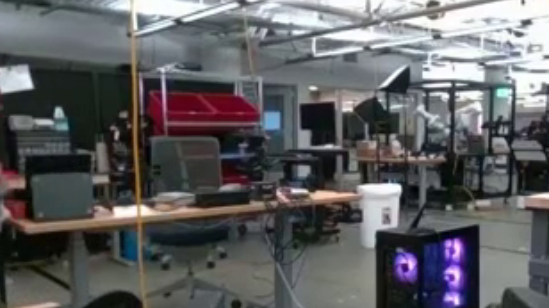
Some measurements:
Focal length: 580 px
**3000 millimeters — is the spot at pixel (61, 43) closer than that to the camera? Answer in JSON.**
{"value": false}

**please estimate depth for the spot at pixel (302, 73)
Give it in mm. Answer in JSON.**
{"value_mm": 5182}

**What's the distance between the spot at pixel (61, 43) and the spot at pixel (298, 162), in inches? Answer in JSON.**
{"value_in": 104}

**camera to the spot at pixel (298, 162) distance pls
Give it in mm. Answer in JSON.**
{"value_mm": 3244}

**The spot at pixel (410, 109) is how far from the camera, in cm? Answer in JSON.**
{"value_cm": 486}

